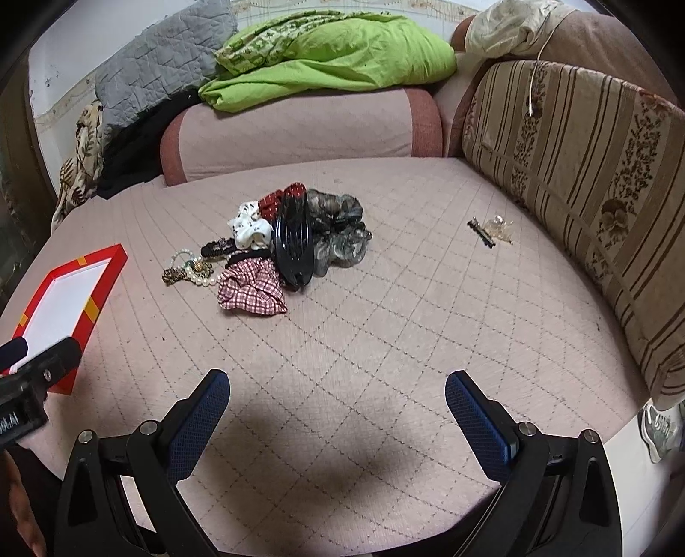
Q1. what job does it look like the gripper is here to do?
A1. probably tidying or sorting small accessories

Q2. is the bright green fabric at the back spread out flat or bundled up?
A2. it's bundled up in a loose heap.

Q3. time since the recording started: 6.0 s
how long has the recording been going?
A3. 6.0 seconds

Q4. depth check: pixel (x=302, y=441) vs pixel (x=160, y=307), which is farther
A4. pixel (x=160, y=307)

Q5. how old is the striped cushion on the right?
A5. i can't tell its age from a photo.

